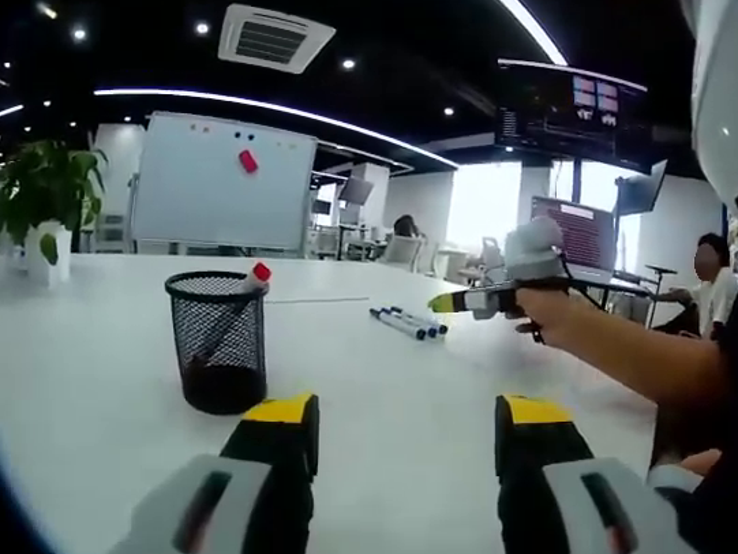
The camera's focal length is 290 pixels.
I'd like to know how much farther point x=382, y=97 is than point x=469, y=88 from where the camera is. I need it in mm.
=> approximately 570 mm
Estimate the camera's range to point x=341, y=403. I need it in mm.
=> approximately 240 mm
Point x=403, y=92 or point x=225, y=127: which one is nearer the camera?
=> point x=225, y=127
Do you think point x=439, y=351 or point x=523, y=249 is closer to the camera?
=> point x=523, y=249
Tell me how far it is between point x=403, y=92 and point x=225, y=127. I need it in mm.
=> approximately 3052 mm
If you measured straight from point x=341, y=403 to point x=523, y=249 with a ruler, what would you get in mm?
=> approximately 270 mm
